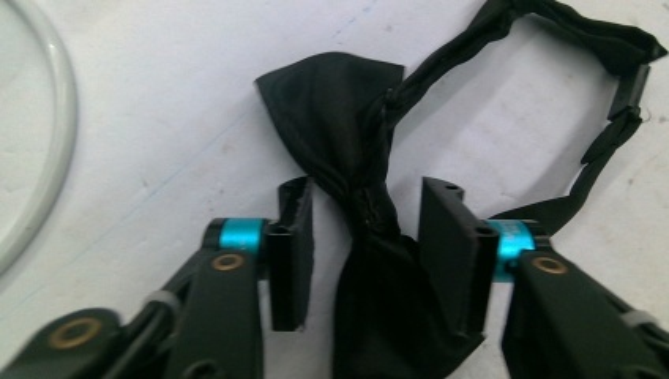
Estimate the distance that separates the spot at <106, 303> and the spot at <325, 153>. (Unit: cm)
Answer:
Approximately 8.2cm.
Let me know the depth of the spot at <325, 153>. (Unit: cm)
Answer:
Approximately 9.4cm.
If I'm looking through this camera, how far away is the spot at <524, 62>, in cm?
Answer:
Approximately 12.1cm.
how far away is the spot at <100, 273> from the spot at <254, 313>
(Unit: cm)
Answer:
Approximately 8.0cm.
which of the spot at <254, 313> and the spot at <478, 166> does the camera see from farther away
Answer:
The spot at <478, 166>.
Hey, which is nearer the camera, the spot at <100, 273> or the spot at <478, 275>?
Answer:
The spot at <478, 275>.
how far away is the spot at <106, 303> from the camera in this shot
(Unit: cm)
Answer:
Approximately 10.4cm.
What is the Euclidean distance between the spot at <478, 275> and the spot at <478, 166>, in cm?
Answer:
Approximately 5.7cm.
